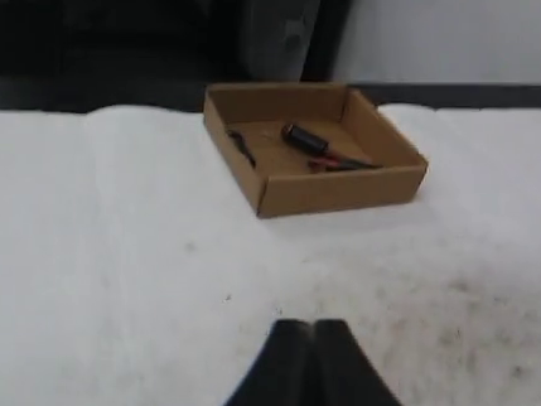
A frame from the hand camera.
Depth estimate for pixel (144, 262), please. approx. 16.7 in
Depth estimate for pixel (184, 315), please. approx. 15.4 in
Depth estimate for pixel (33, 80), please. approx. 23.6 in
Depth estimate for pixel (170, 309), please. approx. 15.5 in
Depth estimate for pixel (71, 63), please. approx. 74.5 in
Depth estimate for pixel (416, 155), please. approx. 21.4 in
